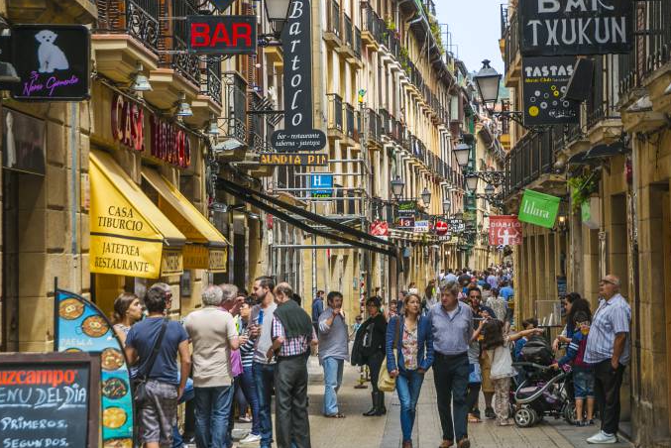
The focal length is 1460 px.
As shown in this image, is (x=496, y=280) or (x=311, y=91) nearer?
(x=311, y=91)

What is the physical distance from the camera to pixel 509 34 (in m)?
32.8

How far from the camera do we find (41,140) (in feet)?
40.7

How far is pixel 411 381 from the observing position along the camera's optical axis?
51.2ft

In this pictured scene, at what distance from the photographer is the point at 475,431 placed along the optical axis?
1770 centimetres

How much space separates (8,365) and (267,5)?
1253 centimetres

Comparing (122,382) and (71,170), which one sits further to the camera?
(71,170)

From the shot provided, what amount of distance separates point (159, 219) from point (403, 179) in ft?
144

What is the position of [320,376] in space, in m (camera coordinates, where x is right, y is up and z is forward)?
(-0.25, -2.54, 24.50)

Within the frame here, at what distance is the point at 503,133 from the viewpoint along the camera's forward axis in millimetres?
45356

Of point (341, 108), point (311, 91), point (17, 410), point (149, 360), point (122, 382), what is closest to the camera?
point (17, 410)

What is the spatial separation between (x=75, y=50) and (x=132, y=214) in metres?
3.73

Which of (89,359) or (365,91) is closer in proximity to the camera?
(89,359)

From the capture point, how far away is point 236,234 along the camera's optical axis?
2762 centimetres

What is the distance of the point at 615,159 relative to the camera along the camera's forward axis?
18426 millimetres

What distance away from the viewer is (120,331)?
1288cm

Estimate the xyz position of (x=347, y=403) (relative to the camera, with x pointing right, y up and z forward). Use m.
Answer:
(0.18, -2.68, 21.83)

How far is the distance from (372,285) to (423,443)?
36.4m

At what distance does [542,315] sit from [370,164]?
741 inches

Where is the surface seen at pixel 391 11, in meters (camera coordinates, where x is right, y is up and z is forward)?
(2.24, 8.43, 57.79)

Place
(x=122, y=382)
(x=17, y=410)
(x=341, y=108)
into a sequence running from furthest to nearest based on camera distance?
(x=341, y=108)
(x=122, y=382)
(x=17, y=410)

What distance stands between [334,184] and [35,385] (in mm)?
29696

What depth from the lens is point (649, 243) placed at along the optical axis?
15353 millimetres
